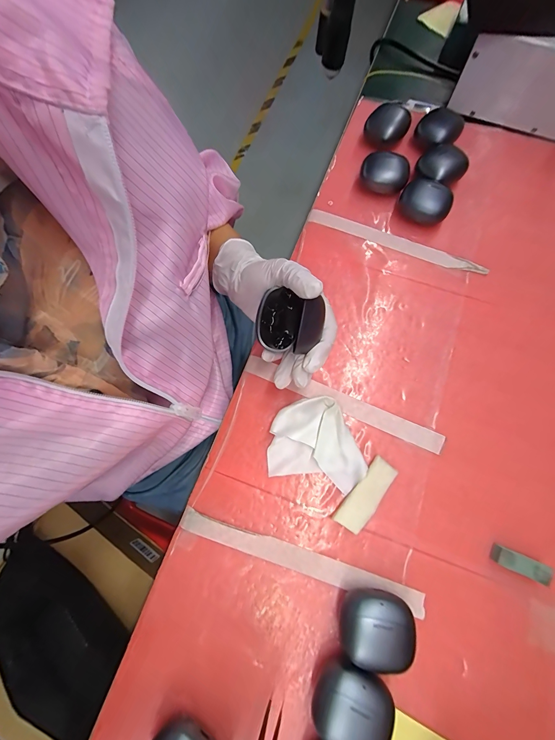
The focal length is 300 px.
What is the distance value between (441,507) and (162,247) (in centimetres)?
31.5

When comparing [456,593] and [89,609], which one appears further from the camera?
[89,609]

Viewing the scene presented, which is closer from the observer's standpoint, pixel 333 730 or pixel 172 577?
pixel 333 730

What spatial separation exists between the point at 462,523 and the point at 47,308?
14.50 inches

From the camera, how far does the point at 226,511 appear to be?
0.280m

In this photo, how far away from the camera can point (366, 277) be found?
0.342m

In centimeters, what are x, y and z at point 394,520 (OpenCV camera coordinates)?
(10.6, 13.7, 27.3)

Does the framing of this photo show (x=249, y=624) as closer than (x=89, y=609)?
Yes

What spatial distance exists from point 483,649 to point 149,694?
274 mm

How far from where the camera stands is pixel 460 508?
27.5 centimetres

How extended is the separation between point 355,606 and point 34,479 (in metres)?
0.248

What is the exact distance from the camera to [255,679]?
0.797 ft

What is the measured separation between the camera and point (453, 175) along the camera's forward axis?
37.8 cm

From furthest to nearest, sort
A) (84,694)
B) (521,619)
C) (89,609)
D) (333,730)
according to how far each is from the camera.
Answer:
1. (89,609)
2. (84,694)
3. (521,619)
4. (333,730)

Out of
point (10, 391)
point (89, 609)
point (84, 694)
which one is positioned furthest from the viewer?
point (89, 609)

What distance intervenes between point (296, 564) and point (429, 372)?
22.4cm

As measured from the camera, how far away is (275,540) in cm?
27.1

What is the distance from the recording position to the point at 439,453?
289 mm

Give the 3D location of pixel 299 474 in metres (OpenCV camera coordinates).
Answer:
(0.021, 0.099, 0.286)

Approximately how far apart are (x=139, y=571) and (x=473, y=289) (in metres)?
0.588

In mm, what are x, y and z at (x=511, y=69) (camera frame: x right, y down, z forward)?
(296, -381, 382)

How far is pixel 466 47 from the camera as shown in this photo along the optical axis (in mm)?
418

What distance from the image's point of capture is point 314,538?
27.1 cm
